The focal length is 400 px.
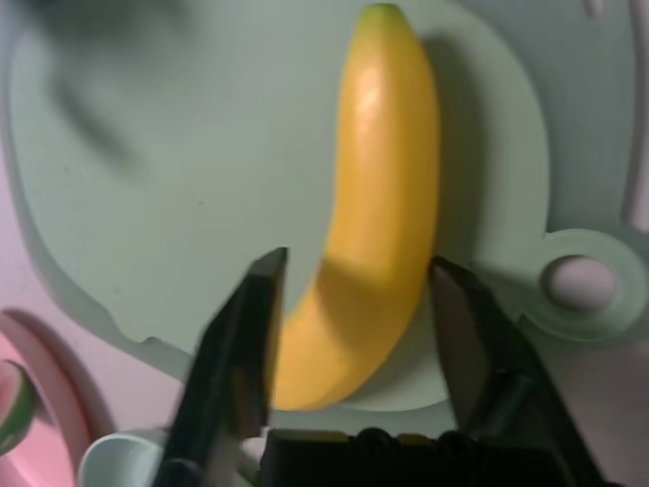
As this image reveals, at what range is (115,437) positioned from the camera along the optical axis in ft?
0.777

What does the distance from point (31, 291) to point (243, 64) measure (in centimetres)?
24.5

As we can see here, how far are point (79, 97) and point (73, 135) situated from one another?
2.2 cm

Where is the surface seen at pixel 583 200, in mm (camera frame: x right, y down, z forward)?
(70, -12, 108)

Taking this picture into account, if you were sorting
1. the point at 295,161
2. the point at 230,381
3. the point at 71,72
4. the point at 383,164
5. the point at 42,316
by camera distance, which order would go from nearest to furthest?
the point at 230,381 → the point at 383,164 → the point at 295,161 → the point at 71,72 → the point at 42,316

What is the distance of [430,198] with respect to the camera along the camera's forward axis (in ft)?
0.349

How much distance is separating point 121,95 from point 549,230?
7.72 inches

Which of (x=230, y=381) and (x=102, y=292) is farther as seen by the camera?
(x=102, y=292)

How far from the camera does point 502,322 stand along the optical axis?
8.8cm

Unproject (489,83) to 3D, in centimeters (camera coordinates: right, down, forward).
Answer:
(4.7, -4.6, 11.3)

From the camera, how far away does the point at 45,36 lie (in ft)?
0.708

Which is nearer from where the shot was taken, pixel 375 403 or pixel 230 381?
pixel 230 381

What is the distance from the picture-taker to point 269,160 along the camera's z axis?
0.159 m

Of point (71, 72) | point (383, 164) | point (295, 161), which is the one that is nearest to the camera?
point (383, 164)

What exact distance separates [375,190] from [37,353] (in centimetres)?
28.6

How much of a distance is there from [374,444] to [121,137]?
20.0 cm

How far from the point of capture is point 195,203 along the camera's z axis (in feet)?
0.609

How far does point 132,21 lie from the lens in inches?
7.10

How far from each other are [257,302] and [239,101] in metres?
0.099

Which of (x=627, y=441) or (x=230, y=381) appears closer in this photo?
(x=230, y=381)

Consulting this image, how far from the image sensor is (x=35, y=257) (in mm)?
273

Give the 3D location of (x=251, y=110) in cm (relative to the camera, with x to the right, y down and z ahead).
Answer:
(-2.8, -5.4, 15.8)

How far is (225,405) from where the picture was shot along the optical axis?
7.3 centimetres
